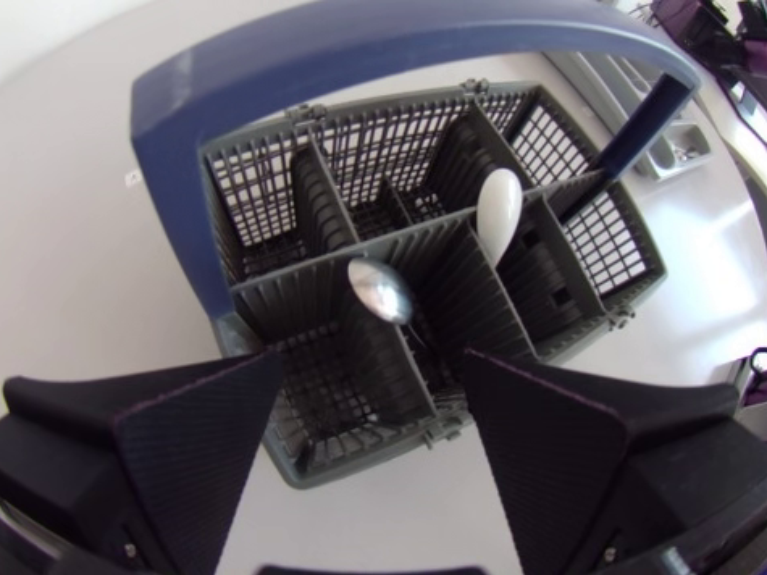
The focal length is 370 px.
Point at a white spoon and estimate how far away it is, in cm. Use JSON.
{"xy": [498, 205], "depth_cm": 15.2}
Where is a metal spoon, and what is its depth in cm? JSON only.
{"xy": [385, 291], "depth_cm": 13.9}
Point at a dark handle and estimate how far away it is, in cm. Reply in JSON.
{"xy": [638, 125], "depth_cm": 14.2}
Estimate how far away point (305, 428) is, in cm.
21.1
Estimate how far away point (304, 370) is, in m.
0.226
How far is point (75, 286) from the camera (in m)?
0.224
